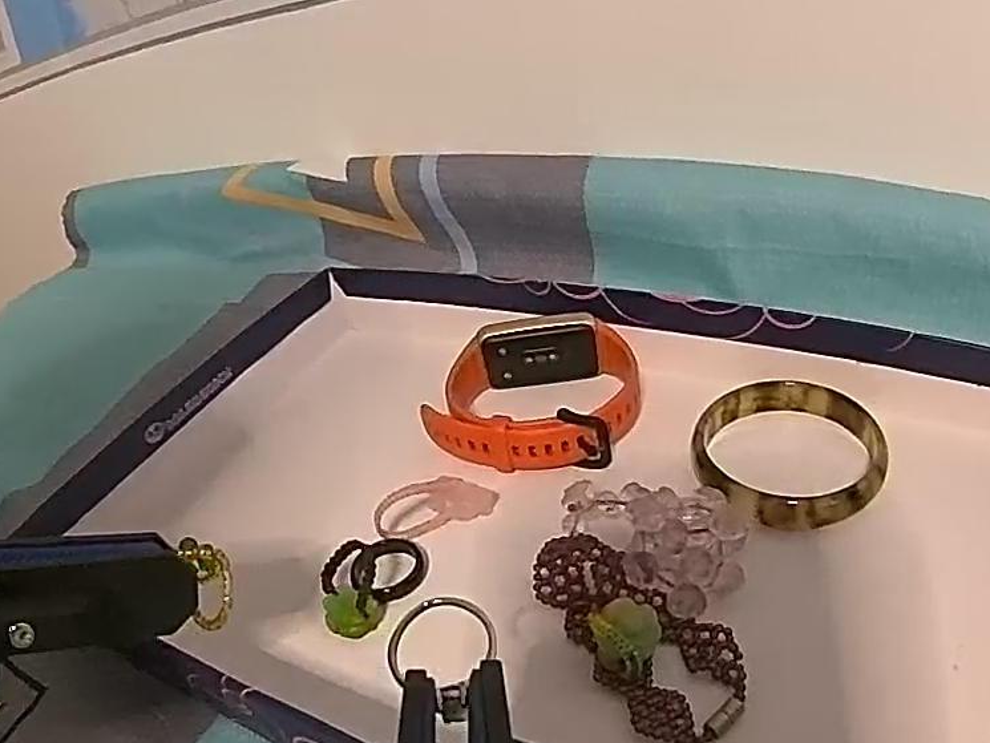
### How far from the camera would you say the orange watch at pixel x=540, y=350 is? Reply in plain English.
The orange watch at pixel x=540, y=350 appears at a camera distance of 285 millimeters.

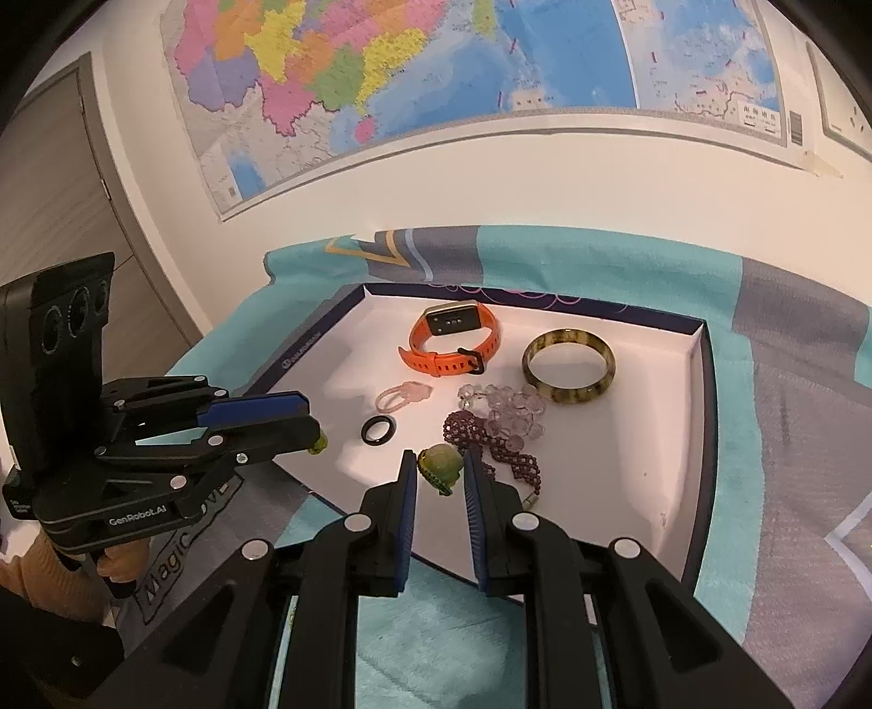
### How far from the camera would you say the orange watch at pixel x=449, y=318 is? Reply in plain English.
The orange watch at pixel x=449, y=318 appears at a camera distance of 256 millimeters.

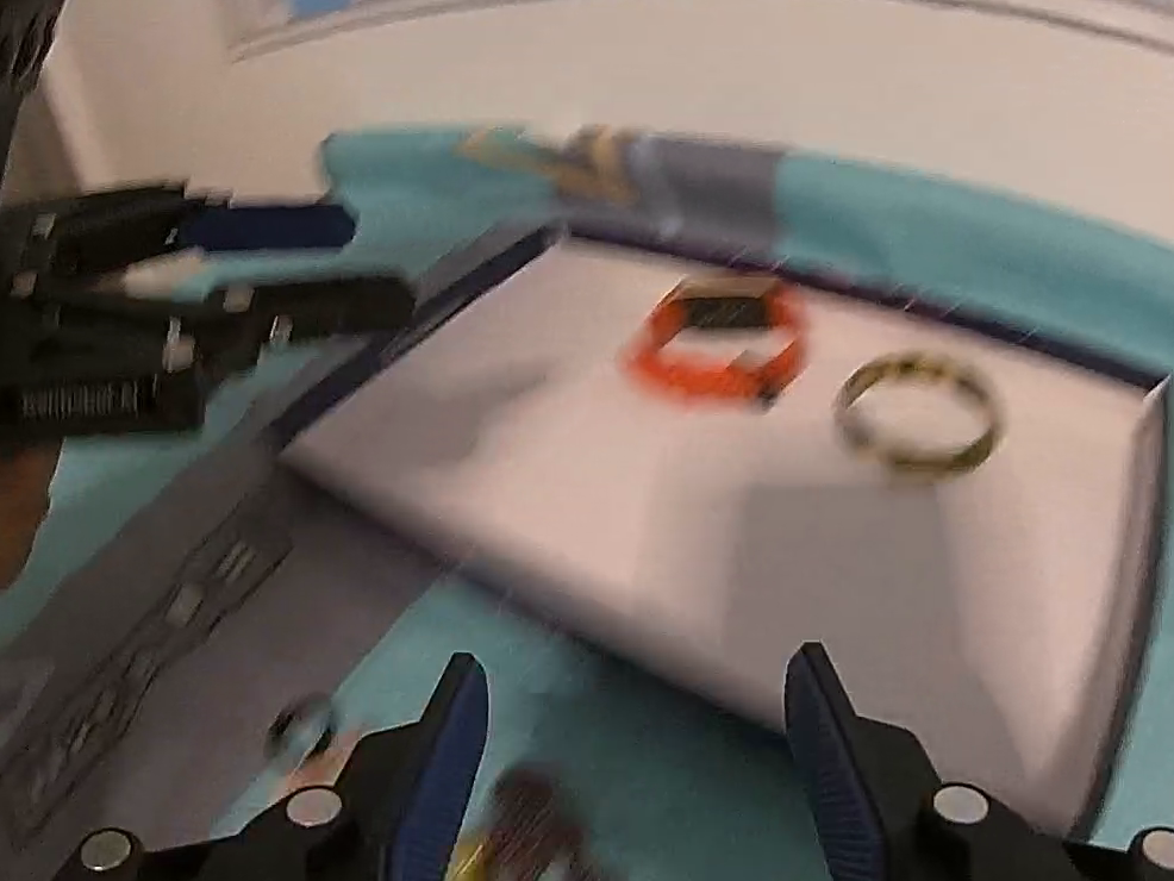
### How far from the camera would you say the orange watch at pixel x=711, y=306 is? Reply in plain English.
The orange watch at pixel x=711, y=306 appears at a camera distance of 301 millimeters.

